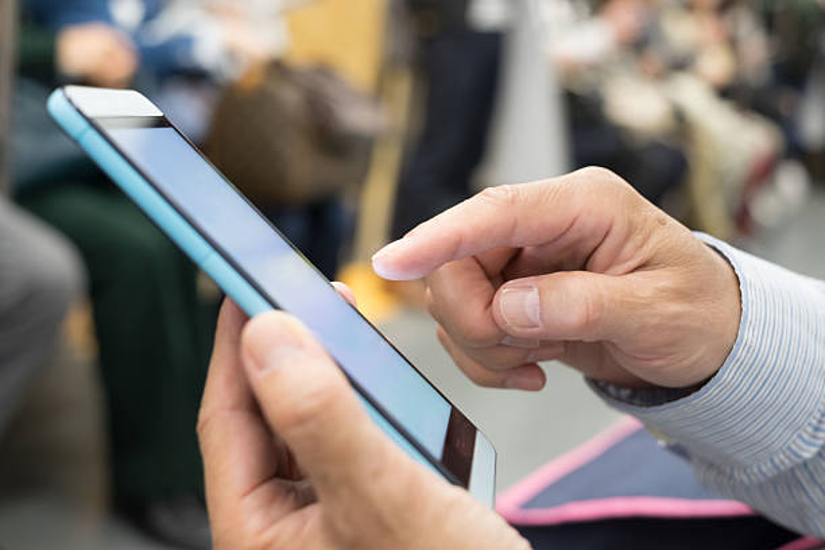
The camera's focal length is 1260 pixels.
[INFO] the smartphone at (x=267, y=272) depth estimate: 309 mm.
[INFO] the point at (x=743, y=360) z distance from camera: 365 mm.
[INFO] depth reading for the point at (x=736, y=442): 373 mm.
